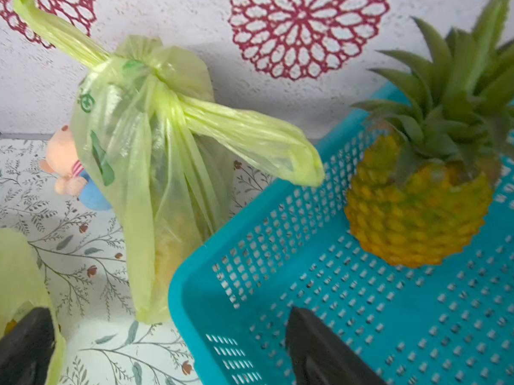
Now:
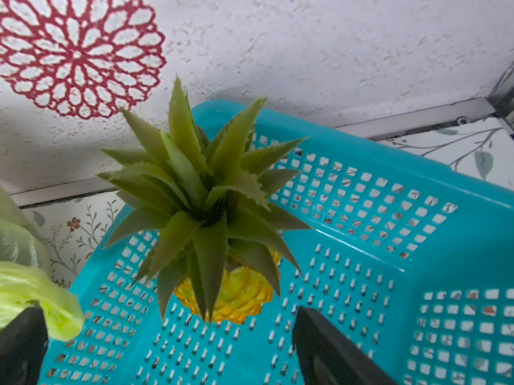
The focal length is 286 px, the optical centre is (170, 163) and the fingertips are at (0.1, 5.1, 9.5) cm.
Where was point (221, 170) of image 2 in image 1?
[498, 73]
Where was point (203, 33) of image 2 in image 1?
[428, 10]
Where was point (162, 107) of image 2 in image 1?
[350, 79]
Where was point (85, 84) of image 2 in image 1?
[292, 44]
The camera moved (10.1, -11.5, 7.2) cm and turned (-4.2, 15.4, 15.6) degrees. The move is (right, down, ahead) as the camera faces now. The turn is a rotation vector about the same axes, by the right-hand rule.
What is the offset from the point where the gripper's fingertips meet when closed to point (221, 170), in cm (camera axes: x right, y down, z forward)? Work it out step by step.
Same point in image 1: (498, 73)
Lens distortion: small
With the camera's turn undone = (498, 73) rotated by (4.2, -15.4, -15.6) degrees = (337, 9)
Disparity in y = 9 - 170 = -161 px
Pixels from centre = 9 - 163 = -154 px
Depth = (focal length · move down - pixels from centre · move ahead) / disparity = (286 · (-11.5) - (-154) · 7.2) / (-161) = (-3289 - (-1108.8)) / (-161) = -2180.2 / (-161) = 13.5 cm
Right of the camera = (x - centre x) · depth / focal length = (221 - 170) · 13.5 / 286 = 2.4 cm
Down from the camera = (y - centre y) · depth / focal length = (170 - 163) · 13.5 / 286 = 0.3 cm
Offset = (right, down, depth) - fingertips = (2.4, 0.3, 13.5) - (0.1, 5.1, 9.5) = (2.3, -4.8, 4.0) cm
Between the fingers? no
